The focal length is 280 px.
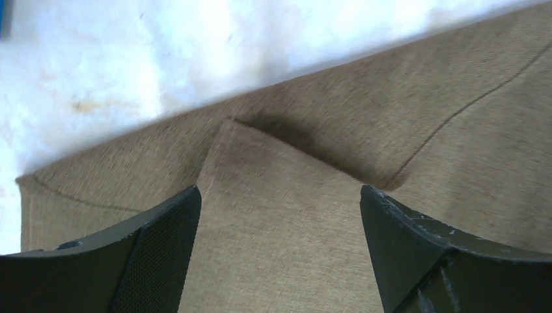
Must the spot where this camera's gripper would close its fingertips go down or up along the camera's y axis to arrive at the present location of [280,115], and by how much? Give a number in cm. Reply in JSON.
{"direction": "up", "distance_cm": 4.7}

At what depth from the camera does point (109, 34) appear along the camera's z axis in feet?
0.545

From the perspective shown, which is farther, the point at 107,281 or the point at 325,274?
the point at 325,274

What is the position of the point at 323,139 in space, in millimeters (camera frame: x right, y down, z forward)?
(30, -12, 196)

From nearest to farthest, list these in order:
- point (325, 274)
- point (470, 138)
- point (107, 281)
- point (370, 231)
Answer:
point (107, 281), point (370, 231), point (470, 138), point (325, 274)

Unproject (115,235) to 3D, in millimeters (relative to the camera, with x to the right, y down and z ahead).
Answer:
(-49, 24, 83)

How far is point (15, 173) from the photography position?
0.640 ft

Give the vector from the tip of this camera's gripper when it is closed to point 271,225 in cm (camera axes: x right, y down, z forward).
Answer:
(-0.7, 3.4, 7.0)

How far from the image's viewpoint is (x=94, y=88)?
0.177m

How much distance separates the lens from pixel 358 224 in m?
0.223

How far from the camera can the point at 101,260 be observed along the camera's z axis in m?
0.066

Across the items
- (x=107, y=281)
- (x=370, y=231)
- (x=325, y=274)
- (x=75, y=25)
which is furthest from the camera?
(x=325, y=274)

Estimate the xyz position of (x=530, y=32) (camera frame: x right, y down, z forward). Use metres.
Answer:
(0.158, -0.078, 0.176)

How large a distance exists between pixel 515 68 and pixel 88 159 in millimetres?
295

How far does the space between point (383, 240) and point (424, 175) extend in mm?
117

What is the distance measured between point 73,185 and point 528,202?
0.349 m

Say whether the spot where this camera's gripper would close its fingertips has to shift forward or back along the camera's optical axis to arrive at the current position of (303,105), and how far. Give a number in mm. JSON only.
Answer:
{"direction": "forward", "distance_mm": 38}

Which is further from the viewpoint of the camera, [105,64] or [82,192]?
[82,192]

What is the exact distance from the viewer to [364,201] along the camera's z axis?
140 millimetres

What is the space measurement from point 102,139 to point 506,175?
29.6cm

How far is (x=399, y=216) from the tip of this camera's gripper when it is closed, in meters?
0.065

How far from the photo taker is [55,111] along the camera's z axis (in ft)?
0.594

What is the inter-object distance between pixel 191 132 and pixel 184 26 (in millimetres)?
66

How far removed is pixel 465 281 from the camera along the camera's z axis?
0.065 metres

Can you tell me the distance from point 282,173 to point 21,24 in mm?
179

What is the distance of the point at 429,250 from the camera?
8.0 cm

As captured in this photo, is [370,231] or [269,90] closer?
[370,231]
